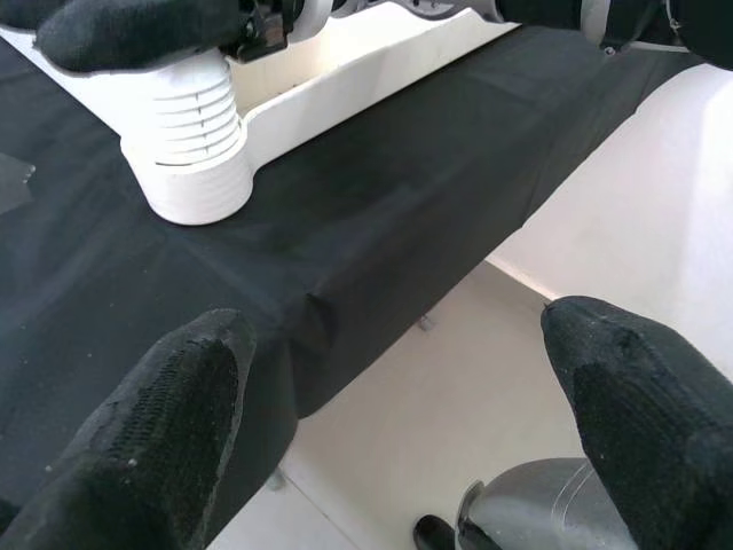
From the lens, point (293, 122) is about 29 centimetres away.
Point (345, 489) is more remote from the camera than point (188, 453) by 82 centimetres.
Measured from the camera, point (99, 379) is 20 centimetres away.
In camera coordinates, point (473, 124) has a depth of 36 centimetres.
